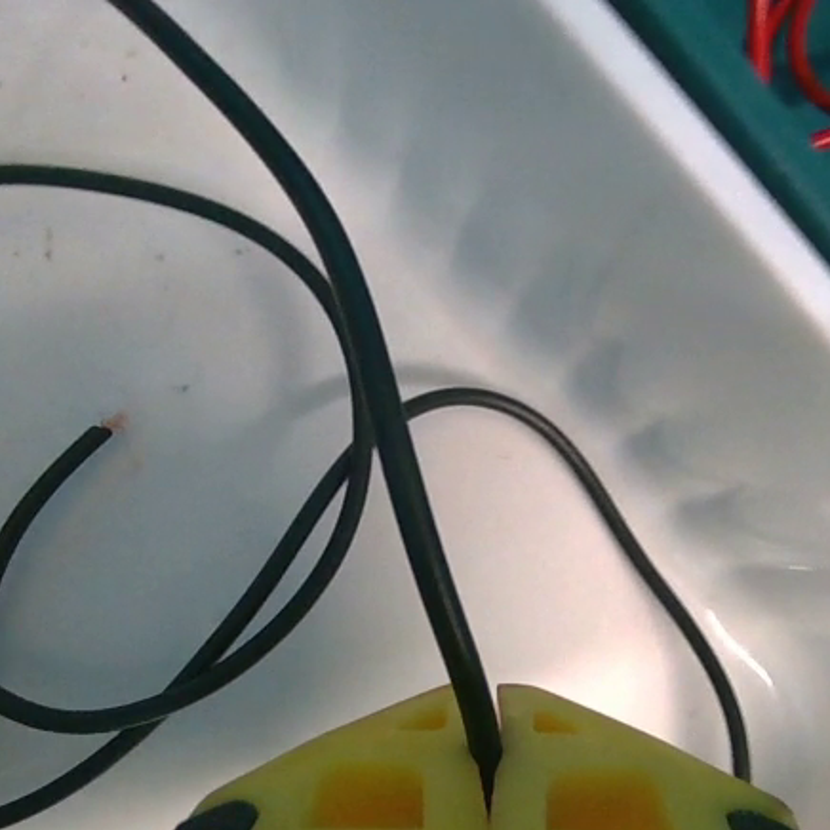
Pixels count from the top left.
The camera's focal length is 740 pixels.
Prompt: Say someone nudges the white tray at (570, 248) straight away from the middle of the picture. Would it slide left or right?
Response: right

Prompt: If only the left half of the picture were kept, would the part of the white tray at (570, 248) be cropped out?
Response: yes

